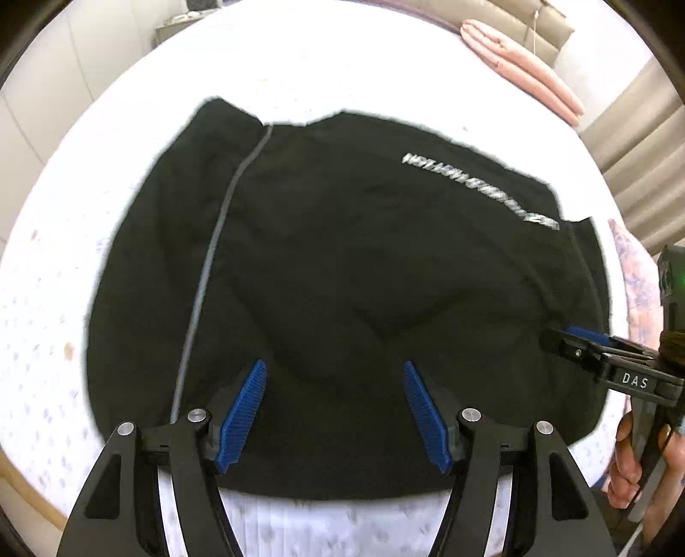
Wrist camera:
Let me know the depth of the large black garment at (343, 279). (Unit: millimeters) 174 mm, roughly.
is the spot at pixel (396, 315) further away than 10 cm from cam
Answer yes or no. yes
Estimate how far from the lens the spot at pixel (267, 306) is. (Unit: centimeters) Roughly 16.2 cm.
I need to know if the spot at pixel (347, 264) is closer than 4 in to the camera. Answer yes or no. no
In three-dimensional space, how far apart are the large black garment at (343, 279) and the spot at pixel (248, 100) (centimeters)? approx 32.4 cm
